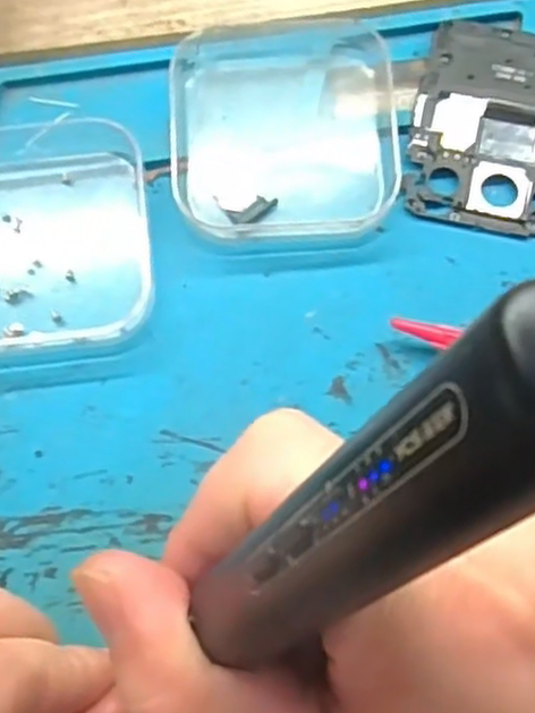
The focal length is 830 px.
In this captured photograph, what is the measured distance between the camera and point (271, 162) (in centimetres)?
24.1

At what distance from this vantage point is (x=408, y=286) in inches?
9.03

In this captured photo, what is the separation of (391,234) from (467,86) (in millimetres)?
52

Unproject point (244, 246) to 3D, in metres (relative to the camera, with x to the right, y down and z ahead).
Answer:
(-0.007, -0.031, 0.233)

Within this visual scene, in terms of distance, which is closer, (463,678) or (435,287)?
(463,678)

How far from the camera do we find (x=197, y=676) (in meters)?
0.14

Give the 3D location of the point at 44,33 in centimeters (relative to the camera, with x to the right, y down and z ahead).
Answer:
(-7.3, -10.6, 26.8)

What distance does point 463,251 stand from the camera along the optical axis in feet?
0.76

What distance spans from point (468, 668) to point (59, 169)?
0.18 metres

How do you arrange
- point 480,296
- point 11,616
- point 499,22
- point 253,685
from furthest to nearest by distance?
point 499,22 > point 480,296 > point 11,616 > point 253,685

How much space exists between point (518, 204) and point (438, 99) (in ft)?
0.13

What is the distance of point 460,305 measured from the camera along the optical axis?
0.23 m

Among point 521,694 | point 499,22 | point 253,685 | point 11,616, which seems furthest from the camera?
point 499,22

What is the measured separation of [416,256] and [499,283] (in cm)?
2.4

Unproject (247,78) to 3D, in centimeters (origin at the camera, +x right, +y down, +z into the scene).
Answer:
(-0.6, -8.4, 24.6)

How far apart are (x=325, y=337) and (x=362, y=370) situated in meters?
0.01

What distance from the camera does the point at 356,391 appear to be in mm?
220

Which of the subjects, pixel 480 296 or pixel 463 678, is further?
pixel 480 296

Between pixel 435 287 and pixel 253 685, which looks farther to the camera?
pixel 435 287

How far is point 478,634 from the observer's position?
0.12 metres

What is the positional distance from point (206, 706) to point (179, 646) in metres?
0.01

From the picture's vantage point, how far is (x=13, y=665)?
160 millimetres

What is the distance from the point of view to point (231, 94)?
245mm
